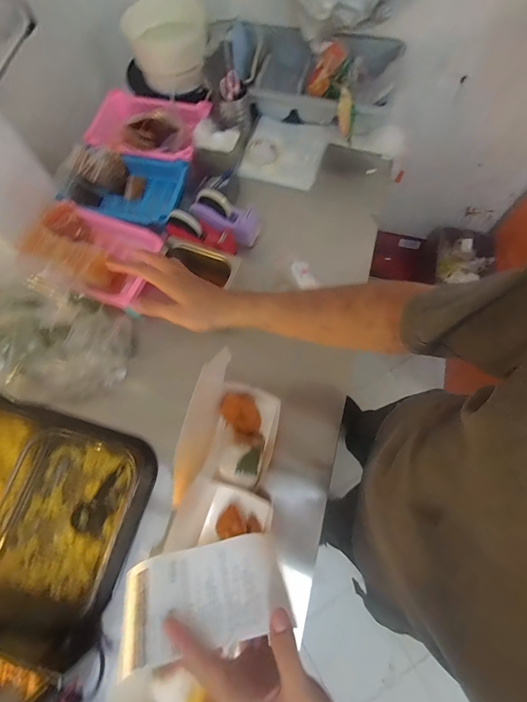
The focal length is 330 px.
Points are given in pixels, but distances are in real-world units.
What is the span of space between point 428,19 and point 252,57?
1.497ft

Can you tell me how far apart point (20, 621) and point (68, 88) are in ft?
3.64

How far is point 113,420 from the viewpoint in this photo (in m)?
0.71

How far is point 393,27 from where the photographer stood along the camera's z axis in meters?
0.84

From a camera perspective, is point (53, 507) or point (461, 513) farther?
point (53, 507)

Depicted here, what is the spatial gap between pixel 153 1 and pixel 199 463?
1.15 m

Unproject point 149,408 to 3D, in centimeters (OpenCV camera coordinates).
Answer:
(-25.3, 12.7, 74.0)

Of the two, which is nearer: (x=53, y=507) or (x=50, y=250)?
(x=53, y=507)

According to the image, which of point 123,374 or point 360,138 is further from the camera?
point 360,138

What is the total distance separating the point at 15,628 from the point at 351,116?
4.073 feet

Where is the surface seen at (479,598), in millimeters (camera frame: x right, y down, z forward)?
(154, 176, 238)

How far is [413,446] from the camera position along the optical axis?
412 mm

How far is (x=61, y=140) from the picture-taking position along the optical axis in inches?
32.53

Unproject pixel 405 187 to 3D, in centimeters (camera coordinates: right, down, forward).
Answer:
(55.8, -64.3, 131.0)

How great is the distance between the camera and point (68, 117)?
82.3 cm

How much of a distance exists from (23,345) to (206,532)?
49.0 centimetres

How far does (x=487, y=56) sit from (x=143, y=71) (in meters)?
0.93

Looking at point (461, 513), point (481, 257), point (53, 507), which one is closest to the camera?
point (461, 513)

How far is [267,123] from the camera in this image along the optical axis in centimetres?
88.3

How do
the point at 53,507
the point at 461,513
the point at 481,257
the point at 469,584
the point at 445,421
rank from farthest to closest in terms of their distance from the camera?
the point at 481,257
the point at 53,507
the point at 445,421
the point at 461,513
the point at 469,584

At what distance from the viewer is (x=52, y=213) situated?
2.554ft

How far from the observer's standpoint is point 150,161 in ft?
2.80

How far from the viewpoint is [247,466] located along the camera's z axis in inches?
24.51
